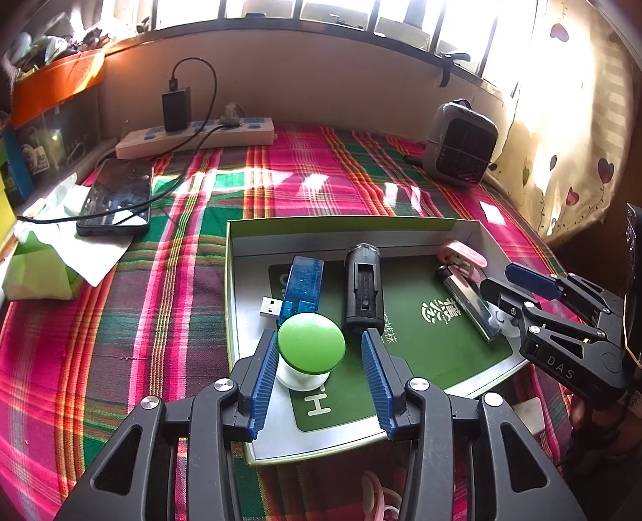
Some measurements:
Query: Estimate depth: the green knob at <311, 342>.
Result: around 11.9 centimeters
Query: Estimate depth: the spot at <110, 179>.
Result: around 20.4 centimeters
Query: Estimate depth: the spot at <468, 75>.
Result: around 39.0 centimeters
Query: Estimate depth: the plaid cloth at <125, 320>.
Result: around 13.5 centimeters
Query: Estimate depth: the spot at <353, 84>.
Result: around 40.9 centimeters
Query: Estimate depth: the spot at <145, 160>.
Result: around 26.5 centimeters
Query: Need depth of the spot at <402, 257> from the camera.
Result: around 22.0 centimeters
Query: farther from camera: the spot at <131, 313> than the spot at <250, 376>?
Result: yes
